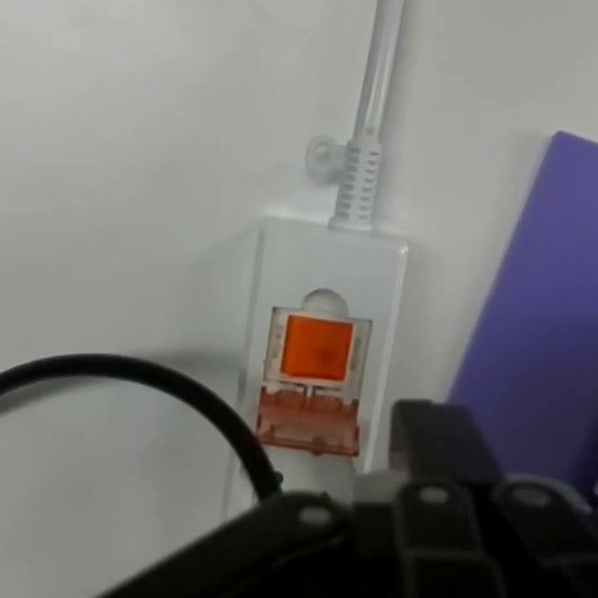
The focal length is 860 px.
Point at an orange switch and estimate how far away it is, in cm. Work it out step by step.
Pixel: (320, 338)
Opposite edges: (284, 344), (349, 353)
Size in pixels = √((349 − 284)² + (353 − 344)²) = 66 px
True size ≈ 2.2 cm
Depth = focal length × true size ÷ size in pixels = 860 × 2.2 ÷ 66 = 28.7 cm
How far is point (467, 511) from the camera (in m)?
0.125
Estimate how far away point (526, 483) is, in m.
0.131
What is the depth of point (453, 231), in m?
0.310
